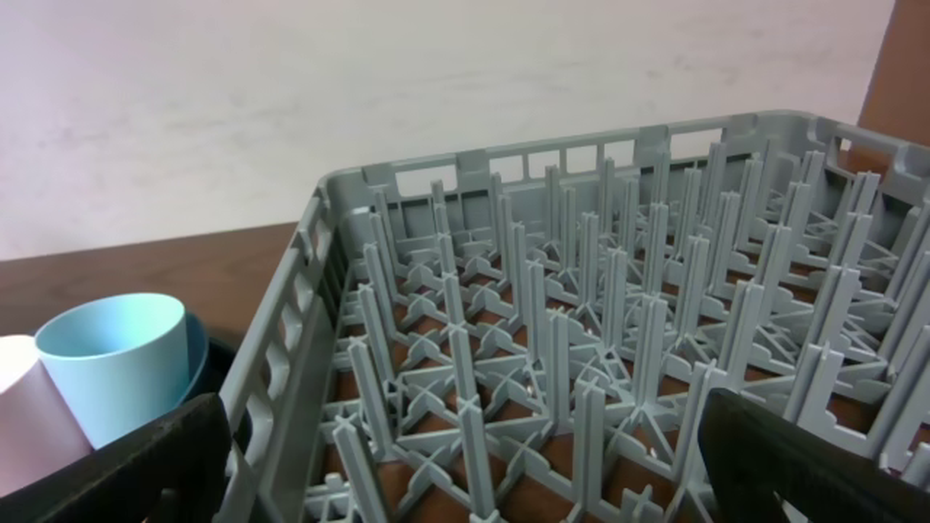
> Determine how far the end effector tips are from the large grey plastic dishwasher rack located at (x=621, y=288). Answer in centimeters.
The gap from the gripper tips to the large grey plastic dishwasher rack located at (x=621, y=288) is around 25.1 centimeters.
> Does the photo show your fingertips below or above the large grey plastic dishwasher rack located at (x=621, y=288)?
The fingertips appear below the large grey plastic dishwasher rack located at (x=621, y=288) in the photo.
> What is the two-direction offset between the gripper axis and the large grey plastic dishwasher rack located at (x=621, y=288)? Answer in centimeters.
To line the gripper up with the large grey plastic dishwasher rack located at (x=621, y=288) in its own frame, it should move 10.7 centimeters right and 7.9 centimeters down.
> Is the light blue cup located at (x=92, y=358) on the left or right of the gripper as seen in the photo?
The light blue cup located at (x=92, y=358) lies to the gripper's left.
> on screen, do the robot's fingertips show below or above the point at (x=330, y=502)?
The robot's fingertips appear above the point at (x=330, y=502) in the picture.
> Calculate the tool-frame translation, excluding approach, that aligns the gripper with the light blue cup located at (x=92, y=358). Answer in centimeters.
The sideways and vertical offset from the gripper's axis to the light blue cup located at (x=92, y=358) is 20.1 centimeters left and 8.3 centimeters down.
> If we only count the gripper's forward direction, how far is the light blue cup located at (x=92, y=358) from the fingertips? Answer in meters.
Measured along the approach axis, the fingertips are short of the light blue cup located at (x=92, y=358) by 0.135 meters.
